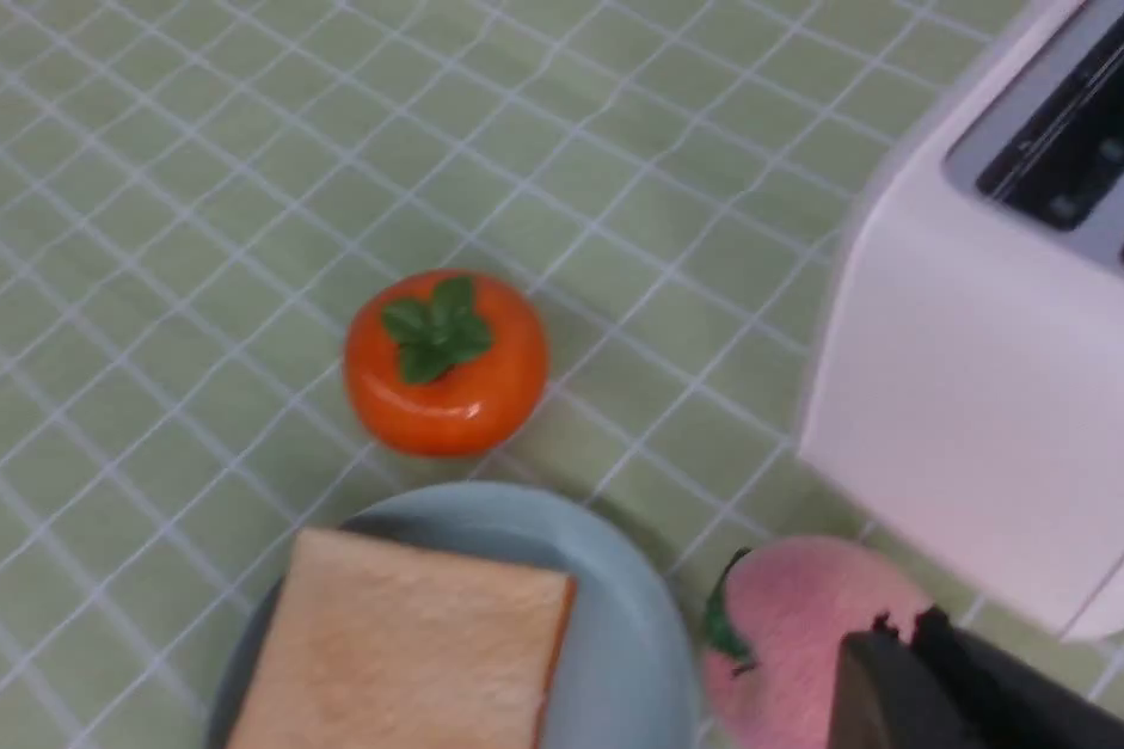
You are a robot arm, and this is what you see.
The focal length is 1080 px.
Prompt: Camera distance of the plate @ column 625, row 706? Use a full sentence.
Response: The picture puts the plate @ column 625, row 706 at a depth of 416 millimetres.

Prompt: Tell me the width of the persimmon @ column 443, row 336 in the real world. Use a full sentence.
Response: Edge to edge, the persimmon @ column 443, row 336 spans 87 millimetres.

Prompt: How far back from the lens is the persimmon @ column 443, row 336? Use a full sentence.
Response: Along the camera's viewing axis, the persimmon @ column 443, row 336 is 455 millimetres out.

